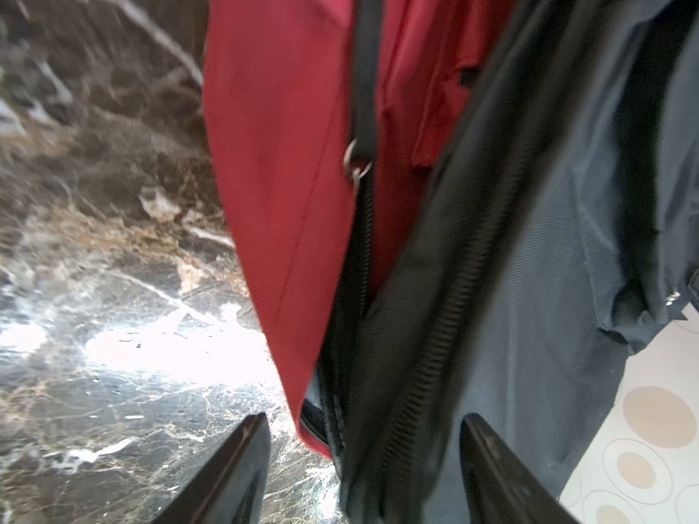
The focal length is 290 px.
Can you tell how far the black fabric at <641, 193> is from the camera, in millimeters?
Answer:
176 mm
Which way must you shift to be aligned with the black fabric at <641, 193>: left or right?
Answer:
right
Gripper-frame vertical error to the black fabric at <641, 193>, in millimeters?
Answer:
up by 43 mm
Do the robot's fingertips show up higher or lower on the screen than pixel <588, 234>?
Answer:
lower
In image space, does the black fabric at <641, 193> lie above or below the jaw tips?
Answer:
above
